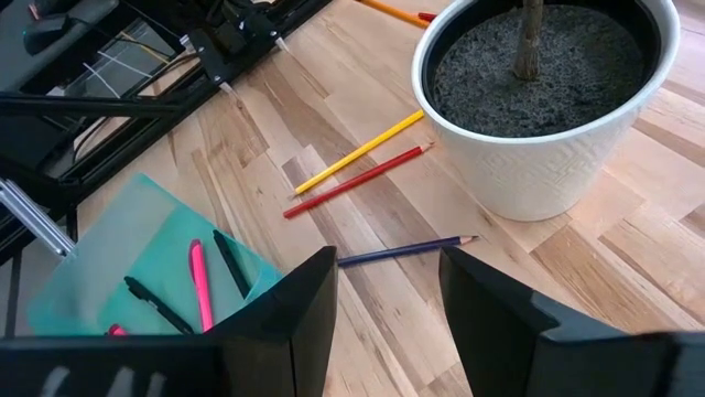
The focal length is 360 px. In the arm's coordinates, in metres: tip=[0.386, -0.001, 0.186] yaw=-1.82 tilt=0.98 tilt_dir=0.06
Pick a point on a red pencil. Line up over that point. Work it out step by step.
Red pencil: at (420, 149)
Going straight down, the gripper lands at: (481, 352)
Gap right in the picture ≈ -0.026 m
Gap up in the picture ≈ 0.191 m
Picture right, in the arm's axes = (cos(yaw), sin(yaw)) = (cos(-1.82), sin(-1.82)) = (-0.247, -0.969)
Picture up, in the arm's axes = (-sin(yaw), cos(yaw)) = (0.969, -0.247)
Move = gap right · picture right + gap up · picture up = -0.026 · (-0.247, -0.969) + 0.191 · (0.969, -0.247) = (0.192, -0.022) m
New position = tip + move = (0.386, -0.001) + (0.192, -0.022) = (0.578, -0.023) m
Length of the move = √(0.192² + (-0.022)²) = 0.193 m
Lined up before moving (within 0.02 m)? 0.193 ≥ 0.02, so no
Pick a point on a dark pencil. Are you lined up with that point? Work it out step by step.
Dark pencil: at (388, 253)
Going straight down, the gripper lands at: (481, 352)
Gap right in the picture ≈ -0.065 m
Gap up in the picture ≈ 0.087 m
Picture right, in the arm's axes = (cos(yaw), sin(yaw)) = (cos(-1.82), sin(-1.82)) = (-0.247, -0.969)
Picture up, in the arm's axes = (-sin(yaw), cos(yaw)) = (0.969, -0.247)
Move = gap right · picture right + gap up · picture up = -0.065 · (-0.247, -0.969) + 0.087 · (0.969, -0.247) = (0.100, 0.041) m
New position = tip + move = (0.386, -0.001) + (0.100, 0.041) = (0.486, 0.040) m
Length of the move = √(0.100² + 0.041²) = 0.108 m
Lined up (within 0.02 m)? 0.108 ≥ 0.02, so no
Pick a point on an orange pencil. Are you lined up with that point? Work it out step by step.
Orange pencil: at (408, 17)
Going straight down, the gripper lands at: (481, 352)
Gap right in the picture ≈ -0.020 m
Gap up in the picture ≈ 0.406 m
Picture right, in the arm's axes = (cos(yaw), sin(yaw)) = (cos(-1.82), sin(-1.82)) = (-0.247, -0.969)
Picture up, in the arm's axes = (-sin(yaw), cos(yaw)) = (0.969, -0.247)
Move = gap right · picture right + gap up · picture up = -0.020 · (-0.247, -0.969) + 0.406 · (0.969, -0.247) = (0.398, -0.081) m
New position = tip + move = (0.386, -0.001) + (0.398, -0.081) = (0.784, -0.082) m
Length of the move = √(0.398² + (-0.081)²) = 0.406 m
Lined up (within 0.02 m)? 0.406 ≥ 0.02, so no
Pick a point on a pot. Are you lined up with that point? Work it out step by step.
Pot: at (530, 175)
Going straight down, the gripper lands at: (481, 352)
Gap right in the picture ≈ 0.055 m
Gap up in the picture ≈ 0.077 m
Picture right, in the arm's axes = (cos(yaw), sin(yaw)) = (cos(-1.82), sin(-1.82)) = (-0.247, -0.969)
Picture up, in the arm's axes = (-sin(yaw), cos(yaw)) = (0.969, -0.247)
Move = gap right · picture right + gap up · picture up = 0.055 · (-0.247, -0.969) + 0.077 · (0.969, -0.247) = (0.061, -0.072) m
New position = tip + move = (0.386, -0.001) + (0.061, -0.072) = (0.447, -0.073) m
Length of the move = √(0.061² + (-0.072)²) = 0.094 m
Lined up (within 0.02 m)? 0.094 ≥ 0.02, so no
